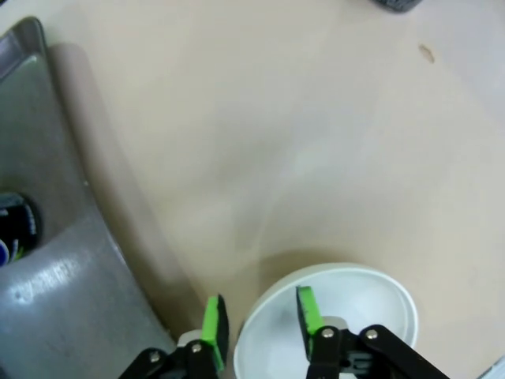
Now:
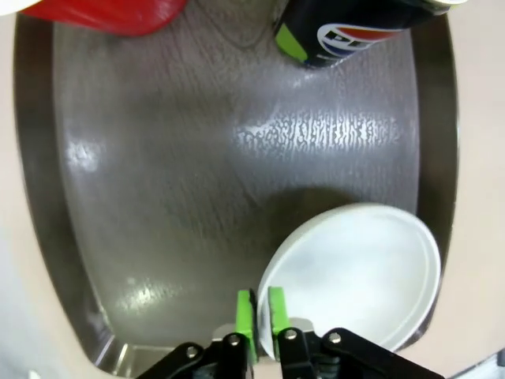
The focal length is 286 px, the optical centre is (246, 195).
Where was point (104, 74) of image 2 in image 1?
out of view
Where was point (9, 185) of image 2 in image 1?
out of view
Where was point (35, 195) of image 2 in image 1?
out of view
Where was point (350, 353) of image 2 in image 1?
on the gripper
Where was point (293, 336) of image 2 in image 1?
on the gripper
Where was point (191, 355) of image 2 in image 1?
on the gripper
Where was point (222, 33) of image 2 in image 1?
out of view
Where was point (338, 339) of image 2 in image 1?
on the gripper
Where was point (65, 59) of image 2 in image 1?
out of view
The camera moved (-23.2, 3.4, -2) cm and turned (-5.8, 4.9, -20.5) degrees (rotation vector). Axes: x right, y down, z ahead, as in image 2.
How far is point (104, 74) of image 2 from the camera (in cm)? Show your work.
In image 1: out of view, so can't triangulate
Depth ≈ 15.9 cm
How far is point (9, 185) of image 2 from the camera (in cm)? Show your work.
In image 1: out of view, so can't triangulate
Depth ≈ 15.8 cm
